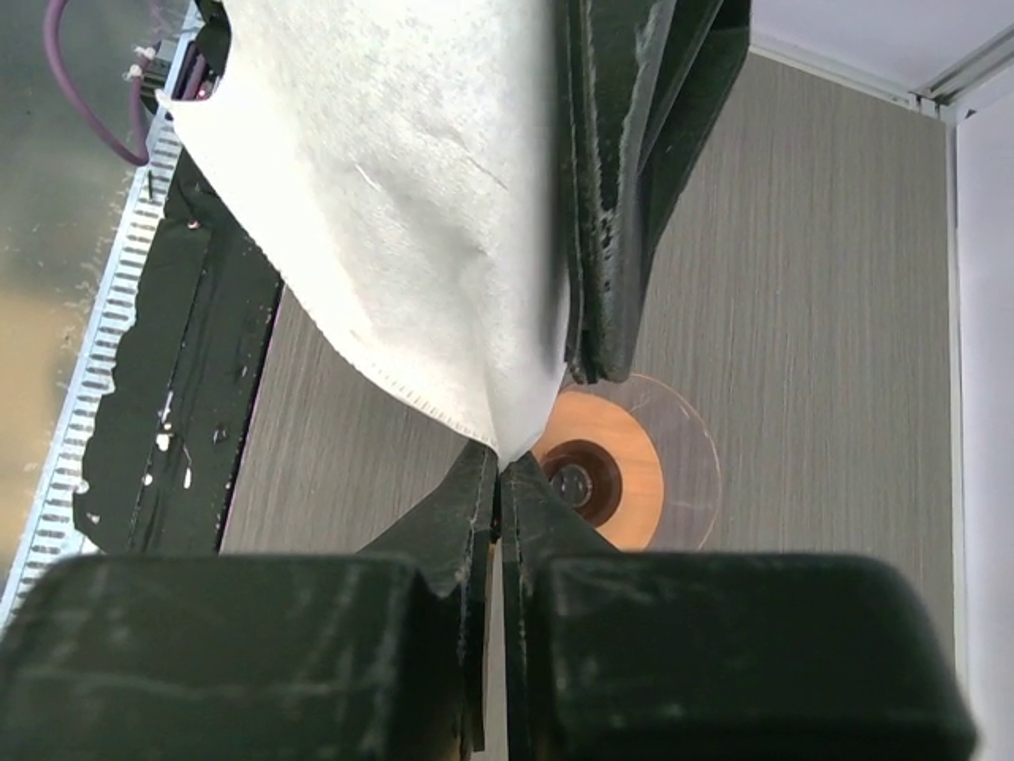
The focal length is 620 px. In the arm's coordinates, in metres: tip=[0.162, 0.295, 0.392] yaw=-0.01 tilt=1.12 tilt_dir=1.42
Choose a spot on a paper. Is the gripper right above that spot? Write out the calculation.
Paper: pixel (371, 135)
Where the gripper would land: (497, 454)
Offset right in the picture ≈ -0.036 m
Offset up in the picture ≈ 0.050 m
Picture right, in the arm's axes = (cos(yaw), sin(yaw)) = (cos(-0.01), sin(-0.01)) = (1.000, -0.010)
Picture up, in the arm's axes = (-sin(yaw), cos(yaw)) = (0.010, 1.000)
Move = offset right × picture right + offset up × picture up = -0.036 × (1.000, -0.010) + 0.050 × (0.010, 1.000) = (-0.035, 0.050) m
New position = tip + move = (0.162, 0.295) + (-0.035, 0.050) = (0.127, 0.345) m
Distance to move = √((-0.035)² + 0.050²) = 0.061 m
Lined up (within 0.02 m)? 0.061 ≥ 0.02, so no
